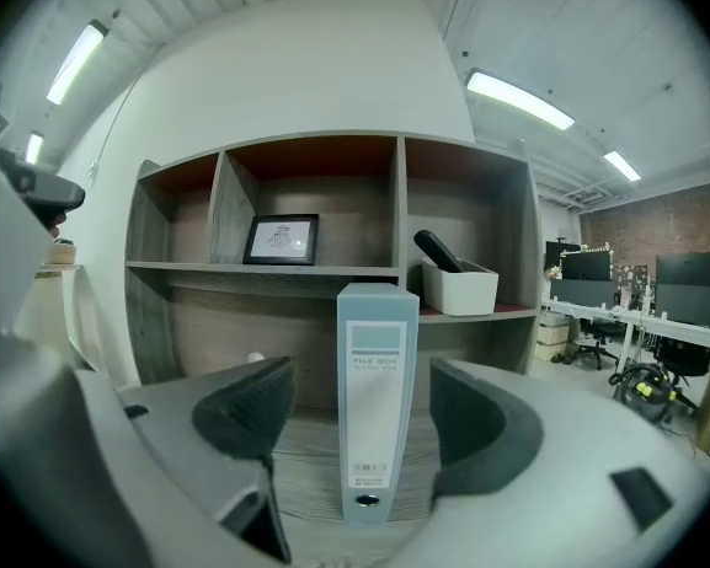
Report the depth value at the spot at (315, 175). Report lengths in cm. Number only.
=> 36.0
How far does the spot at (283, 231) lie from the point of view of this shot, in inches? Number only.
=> 14.1
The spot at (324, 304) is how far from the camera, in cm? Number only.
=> 38.6
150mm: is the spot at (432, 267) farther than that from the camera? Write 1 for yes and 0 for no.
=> 1
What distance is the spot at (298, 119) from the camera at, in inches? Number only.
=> 14.3
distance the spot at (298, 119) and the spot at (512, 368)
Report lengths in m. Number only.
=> 0.753
